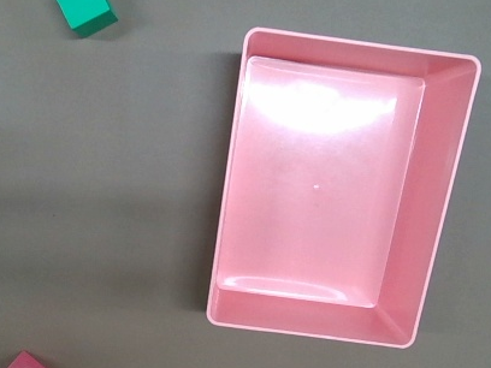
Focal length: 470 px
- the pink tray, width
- 25.4 centimeters
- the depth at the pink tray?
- 57.9 centimeters
